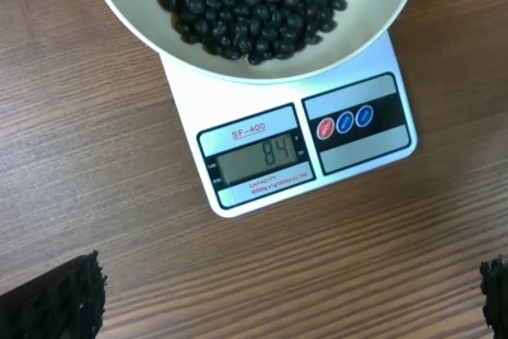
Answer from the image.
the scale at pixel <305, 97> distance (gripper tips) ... 193 mm
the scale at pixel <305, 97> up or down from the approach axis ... down
